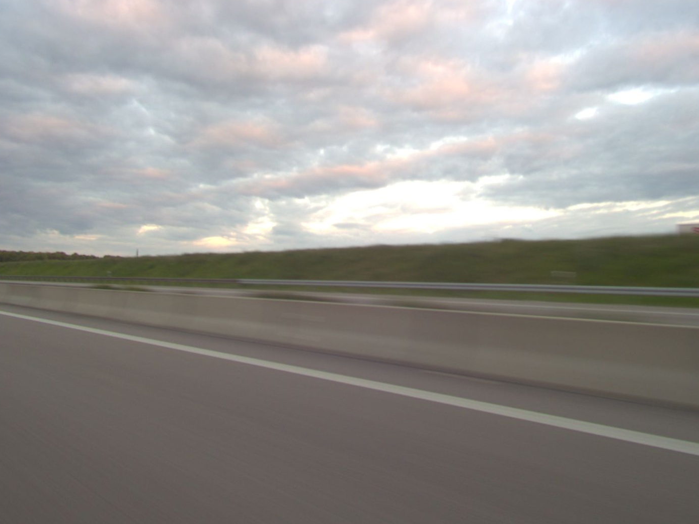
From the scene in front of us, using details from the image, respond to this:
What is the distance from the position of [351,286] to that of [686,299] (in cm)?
1794

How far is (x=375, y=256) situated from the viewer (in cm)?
4002

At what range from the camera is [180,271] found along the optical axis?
56862 mm

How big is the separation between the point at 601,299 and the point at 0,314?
25485mm

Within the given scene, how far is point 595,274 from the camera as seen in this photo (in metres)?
27.0

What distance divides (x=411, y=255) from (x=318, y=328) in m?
29.3

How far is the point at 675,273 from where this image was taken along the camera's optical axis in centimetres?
2452

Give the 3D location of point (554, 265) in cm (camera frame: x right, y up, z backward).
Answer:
(1200, -20, -2914)

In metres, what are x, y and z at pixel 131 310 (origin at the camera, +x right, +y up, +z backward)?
(-5.85, -1.25, -13.53)

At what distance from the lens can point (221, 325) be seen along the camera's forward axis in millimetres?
10611

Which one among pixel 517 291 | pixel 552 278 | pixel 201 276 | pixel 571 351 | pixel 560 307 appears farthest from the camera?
pixel 201 276

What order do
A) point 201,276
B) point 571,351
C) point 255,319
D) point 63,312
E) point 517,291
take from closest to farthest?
point 571,351 < point 255,319 < point 63,312 < point 517,291 < point 201,276

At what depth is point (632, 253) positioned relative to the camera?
27.0 meters

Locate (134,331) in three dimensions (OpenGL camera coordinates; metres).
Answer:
(-5.29, -1.66, -12.43)

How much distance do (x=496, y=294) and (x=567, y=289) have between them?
5.87 m

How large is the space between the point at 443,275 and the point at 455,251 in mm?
2715

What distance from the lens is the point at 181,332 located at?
11377 mm

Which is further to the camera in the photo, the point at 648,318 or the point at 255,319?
the point at 648,318

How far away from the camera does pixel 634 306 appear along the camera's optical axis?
73.3 feet

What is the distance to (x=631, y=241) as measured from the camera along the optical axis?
2814 cm

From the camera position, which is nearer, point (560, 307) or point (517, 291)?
point (560, 307)

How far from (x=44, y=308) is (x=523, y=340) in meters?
17.4
